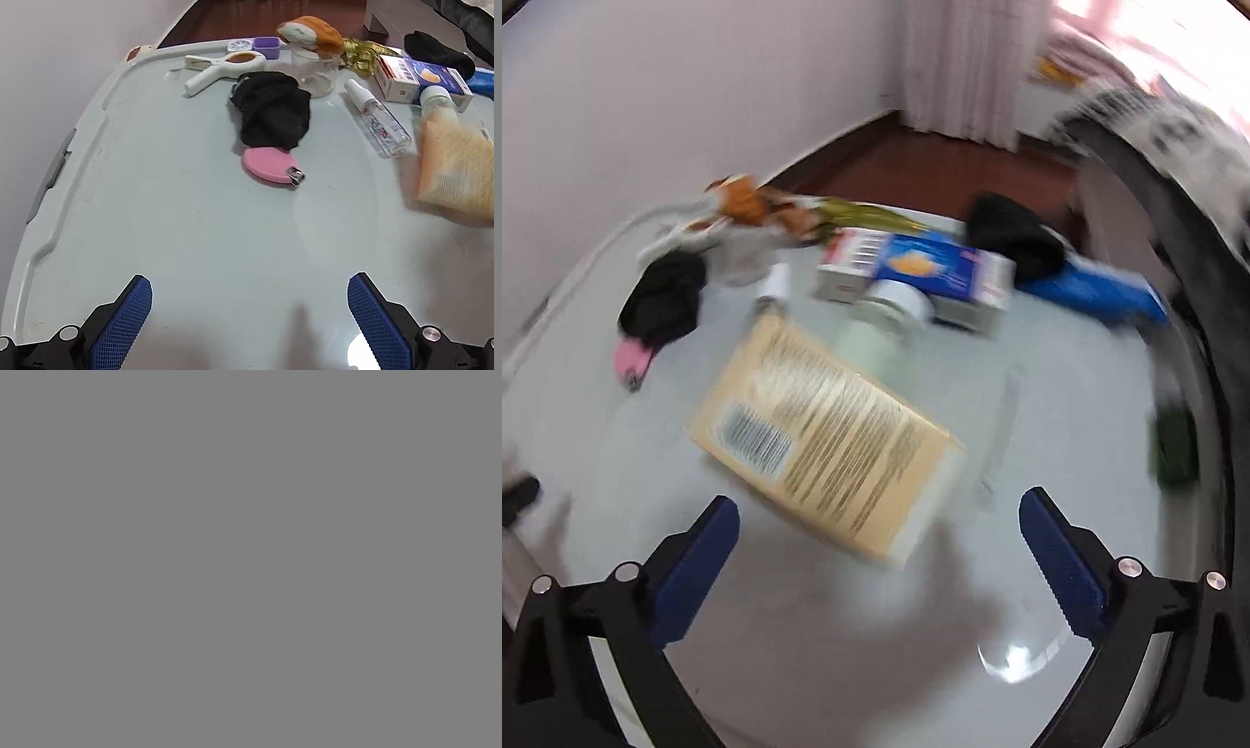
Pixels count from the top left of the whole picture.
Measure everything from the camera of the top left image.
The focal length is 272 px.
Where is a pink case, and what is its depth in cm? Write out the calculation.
Pixel: (269, 165)
Opposite edges: (241, 157), (303, 173)
Size in the image = sqrt((303 - 241)**2 + (173 - 157)**2) = 64 px
Real size ~ 4.9 cm
Depth = focal length * real size / size in the image = 272 * 4.9 / 64 = 20.8 cm
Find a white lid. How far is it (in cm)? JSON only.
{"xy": [169, 238], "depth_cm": 18.4}
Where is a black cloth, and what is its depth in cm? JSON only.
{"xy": [276, 111], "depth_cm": 20.4}
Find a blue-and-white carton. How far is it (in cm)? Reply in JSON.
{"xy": [422, 81], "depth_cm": 21.9}
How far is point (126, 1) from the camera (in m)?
0.629
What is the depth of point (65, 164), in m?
0.222
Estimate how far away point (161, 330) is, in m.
0.149
